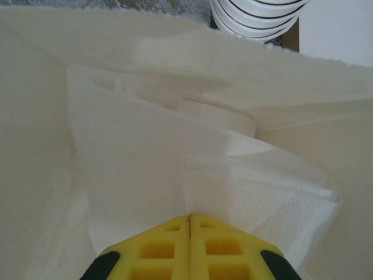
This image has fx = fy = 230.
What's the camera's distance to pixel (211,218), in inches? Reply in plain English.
Pixel (211,218) sits 3.4in from the camera.
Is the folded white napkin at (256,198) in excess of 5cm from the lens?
yes
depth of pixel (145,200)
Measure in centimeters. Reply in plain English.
The estimated depth of pixel (145,200) from the camera is 9.5cm.
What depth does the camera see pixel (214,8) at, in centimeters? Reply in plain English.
The camera is separated from pixel (214,8) by 21.2cm.
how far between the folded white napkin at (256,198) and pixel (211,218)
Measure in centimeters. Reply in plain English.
The distance from the folded white napkin at (256,198) to pixel (211,218) is 1.9cm.
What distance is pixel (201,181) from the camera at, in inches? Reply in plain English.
Pixel (201,181) appears at a camera distance of 3.5in.
